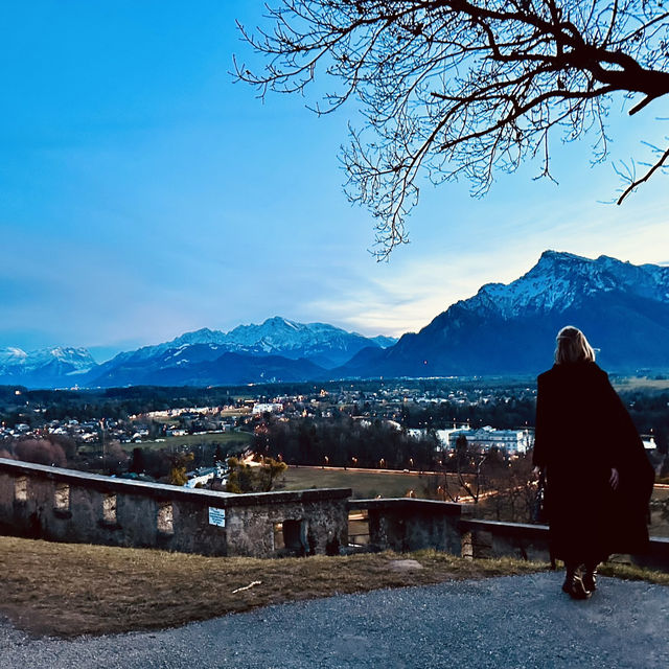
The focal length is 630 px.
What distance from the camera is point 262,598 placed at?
525 cm

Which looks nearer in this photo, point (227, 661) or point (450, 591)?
point (227, 661)

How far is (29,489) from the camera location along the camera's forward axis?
1043 centimetres

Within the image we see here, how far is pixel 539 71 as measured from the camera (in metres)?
5.05

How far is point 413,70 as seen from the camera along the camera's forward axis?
5688 millimetres

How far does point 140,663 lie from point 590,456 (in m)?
3.60

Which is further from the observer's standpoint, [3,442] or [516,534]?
[3,442]

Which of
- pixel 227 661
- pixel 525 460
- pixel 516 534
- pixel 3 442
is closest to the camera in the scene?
pixel 227 661

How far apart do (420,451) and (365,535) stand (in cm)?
6021

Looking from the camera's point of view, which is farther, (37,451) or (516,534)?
(37,451)

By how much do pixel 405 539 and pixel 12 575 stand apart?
516 cm

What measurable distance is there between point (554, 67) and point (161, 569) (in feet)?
19.7

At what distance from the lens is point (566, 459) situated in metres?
5.18

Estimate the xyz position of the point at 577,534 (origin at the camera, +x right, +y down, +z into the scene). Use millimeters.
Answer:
(1952, 1607, 5094)

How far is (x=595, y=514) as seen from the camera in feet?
16.6

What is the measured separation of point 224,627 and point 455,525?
4876mm

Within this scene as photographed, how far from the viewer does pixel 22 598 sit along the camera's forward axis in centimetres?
548

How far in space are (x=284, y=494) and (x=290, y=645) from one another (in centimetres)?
433

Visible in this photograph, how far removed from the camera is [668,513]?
118 feet

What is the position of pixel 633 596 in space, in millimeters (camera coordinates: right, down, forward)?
(2408, 2106, 5102)

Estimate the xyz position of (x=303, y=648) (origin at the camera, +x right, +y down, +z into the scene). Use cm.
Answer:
(-20, 203, 411)

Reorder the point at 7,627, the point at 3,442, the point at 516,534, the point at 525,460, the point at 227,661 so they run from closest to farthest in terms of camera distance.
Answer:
the point at 227,661
the point at 7,627
the point at 516,534
the point at 525,460
the point at 3,442

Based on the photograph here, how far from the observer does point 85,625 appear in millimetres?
4734
